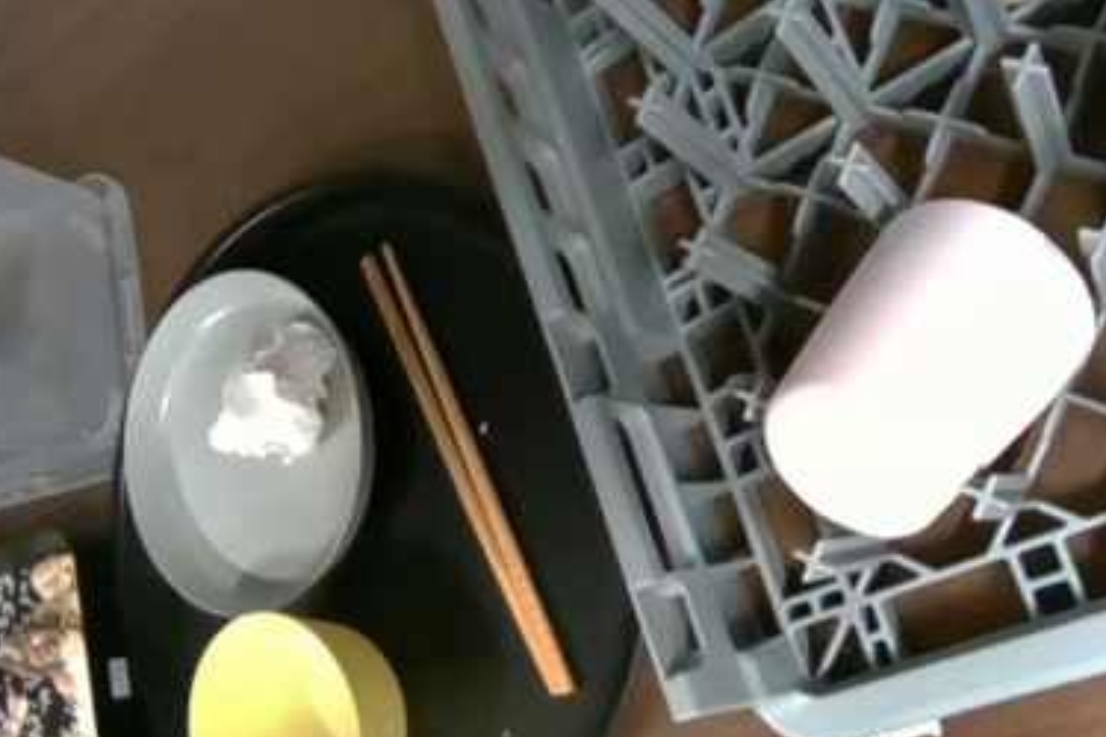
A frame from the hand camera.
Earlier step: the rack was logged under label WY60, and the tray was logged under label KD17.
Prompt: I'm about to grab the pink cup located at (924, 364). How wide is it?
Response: Close to 6.7 centimetres.

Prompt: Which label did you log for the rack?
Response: The rack was logged under label WY60.

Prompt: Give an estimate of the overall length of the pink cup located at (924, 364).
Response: I'd say 10.4 centimetres.

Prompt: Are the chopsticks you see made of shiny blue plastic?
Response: No, they're brown and look wooden.

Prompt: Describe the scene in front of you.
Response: A grey plastic dish rack stands on a brown surface, with a pale pink, cup-like object lying in it. Beside it is a dark tray holding a pair of chopsticks, a whitish bowl with a crumpled white piece inside, and a yellow round object. A clear plastic container and a floral-patterned item are partly visible at the left edge.

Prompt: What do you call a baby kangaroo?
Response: A baby kangaroo is called a joey.

